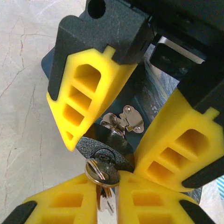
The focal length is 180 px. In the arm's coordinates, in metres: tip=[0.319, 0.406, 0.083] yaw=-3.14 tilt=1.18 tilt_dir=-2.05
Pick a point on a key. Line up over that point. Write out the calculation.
Key: at (97, 172)
Going straight down, the gripper lands at: (107, 181)
Offset right in the picture ≈ -0.015 m
Offset up in the picture ≈ 0.002 m
Picture right, in the arm's axes = (cos(yaw), sin(yaw)) = (cos(-3.14), sin(-3.14)) = (-1.000, -0.002)
Picture up, in the arm's axes = (-sin(yaw), cos(yaw)) = (0.002, -1.000)
Move = offset right × picture right + offset up × picture up = -0.015 × (-1.000, -0.002) + 0.002 × (0.002, -1.000) = (0.015, -0.002) m
New position = tip + move = (0.319, 0.406) + (0.015, -0.002) = (0.334, 0.404) m
Length of the move = √(0.015² + (-0.002)²) = 0.015 m
Lined up already (within 0.02 m)? 0.015 < 0.02, so yes
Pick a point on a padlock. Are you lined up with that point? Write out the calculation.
Padlock: at (97, 145)
Going straight down, the gripper lands at: (107, 181)
Offset right in the picture ≈ -0.014 m
Offset up in the picture ≈ 0.014 m
Picture right, in the arm's axes = (cos(yaw), sin(yaw)) = (cos(-3.14), sin(-3.14)) = (-1.000, -0.002)
Picture up, in the arm's axes = (-sin(yaw), cos(yaw)) = (0.002, -1.000)
Move = offset right × picture right + offset up × picture up = -0.014 × (-1.000, -0.002) + 0.014 × (0.002, -1.000) = (0.014, -0.014) m
New position = tip + move = (0.319, 0.406) + (0.014, -0.014) = (0.333, 0.392) m
Length of the move = √(0.014² + (-0.014)²) = 0.01980 m
Lined up (within 0.02 m)? 0.01980 < 0.02, so yes
